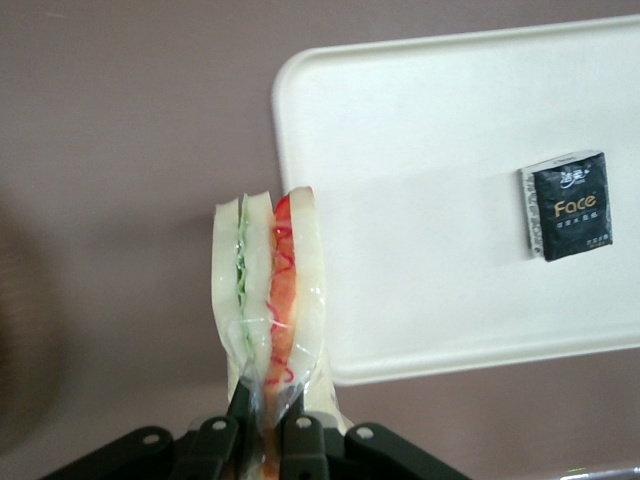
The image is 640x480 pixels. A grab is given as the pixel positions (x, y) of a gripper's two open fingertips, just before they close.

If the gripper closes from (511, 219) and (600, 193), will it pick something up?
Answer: Yes

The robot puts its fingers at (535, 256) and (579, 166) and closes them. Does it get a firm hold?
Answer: No

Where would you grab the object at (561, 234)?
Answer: [[506, 207], [596, 149]]

